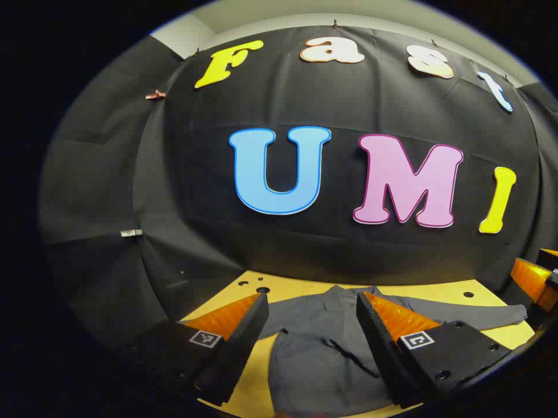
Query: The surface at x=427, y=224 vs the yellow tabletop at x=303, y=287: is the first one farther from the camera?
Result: no
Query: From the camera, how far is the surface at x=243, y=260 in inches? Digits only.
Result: 30.2
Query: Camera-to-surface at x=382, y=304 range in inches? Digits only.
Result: 4.4
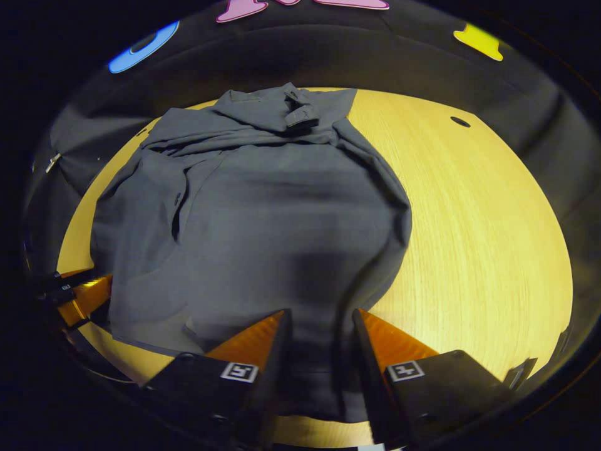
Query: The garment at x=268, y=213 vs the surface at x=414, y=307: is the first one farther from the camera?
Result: yes
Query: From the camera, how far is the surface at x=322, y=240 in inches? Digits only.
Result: 6.6
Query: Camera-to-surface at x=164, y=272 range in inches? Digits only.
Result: 6.2
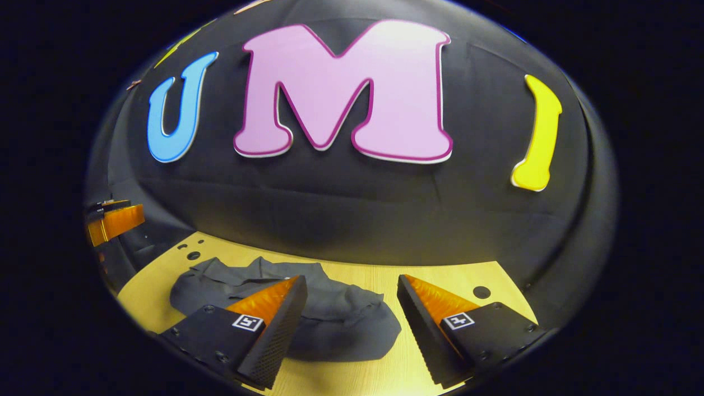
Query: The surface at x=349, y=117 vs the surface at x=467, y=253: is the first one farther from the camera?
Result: no
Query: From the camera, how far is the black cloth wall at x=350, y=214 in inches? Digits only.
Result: 13.2
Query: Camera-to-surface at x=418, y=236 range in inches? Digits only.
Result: 14.1
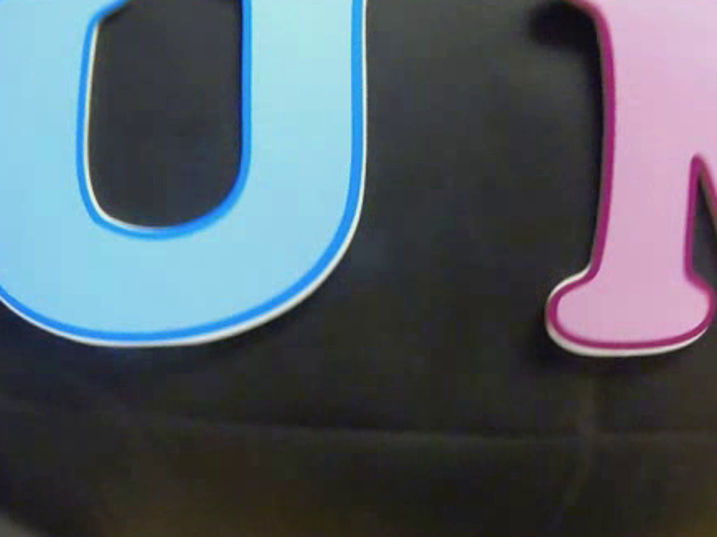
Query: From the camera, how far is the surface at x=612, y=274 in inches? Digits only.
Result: 11.3
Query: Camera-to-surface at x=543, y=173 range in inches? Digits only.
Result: 11.2
